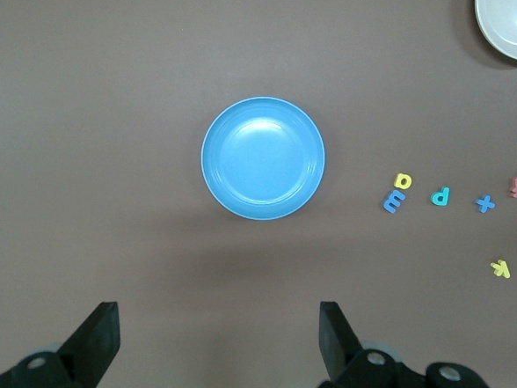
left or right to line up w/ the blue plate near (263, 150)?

Right.

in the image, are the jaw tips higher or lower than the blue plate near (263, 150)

Lower.

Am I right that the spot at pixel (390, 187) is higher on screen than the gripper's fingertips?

Yes.

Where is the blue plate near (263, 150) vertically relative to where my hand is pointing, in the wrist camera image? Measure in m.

0.076 m up.

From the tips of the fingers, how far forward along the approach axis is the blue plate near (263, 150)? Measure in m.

Approx. 0.404 m.

